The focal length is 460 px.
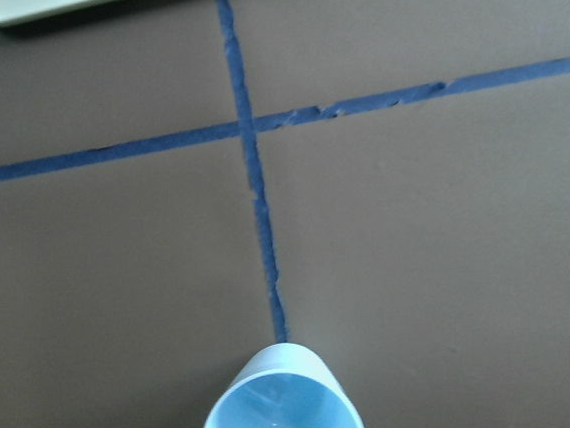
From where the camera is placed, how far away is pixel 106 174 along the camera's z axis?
0.992ft

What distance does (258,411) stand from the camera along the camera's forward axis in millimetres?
296

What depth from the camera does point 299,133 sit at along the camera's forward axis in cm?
30.1

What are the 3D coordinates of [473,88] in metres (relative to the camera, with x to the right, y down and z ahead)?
(0.121, -0.081, 0.299)

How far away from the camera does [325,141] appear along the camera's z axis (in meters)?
0.301

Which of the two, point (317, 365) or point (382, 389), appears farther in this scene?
point (382, 389)

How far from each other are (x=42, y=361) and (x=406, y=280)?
0.244 metres

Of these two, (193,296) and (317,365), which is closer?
(317,365)

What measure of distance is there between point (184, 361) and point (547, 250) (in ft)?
0.801

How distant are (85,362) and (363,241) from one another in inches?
7.81

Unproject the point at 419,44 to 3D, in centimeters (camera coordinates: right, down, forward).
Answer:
(8.7, -11.0, 30.0)

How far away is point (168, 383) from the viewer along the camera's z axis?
30.3 cm

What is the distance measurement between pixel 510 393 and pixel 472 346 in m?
0.038

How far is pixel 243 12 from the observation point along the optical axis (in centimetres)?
30.1

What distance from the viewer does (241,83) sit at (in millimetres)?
301

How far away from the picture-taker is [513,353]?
0.300 meters

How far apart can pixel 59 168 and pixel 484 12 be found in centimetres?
29.6

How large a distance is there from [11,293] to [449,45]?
0.330 meters

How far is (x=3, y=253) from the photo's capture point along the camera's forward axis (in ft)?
0.996

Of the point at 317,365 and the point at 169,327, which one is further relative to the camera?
the point at 169,327

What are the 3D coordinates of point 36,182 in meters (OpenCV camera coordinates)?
(-0.165, -0.021, 0.303)
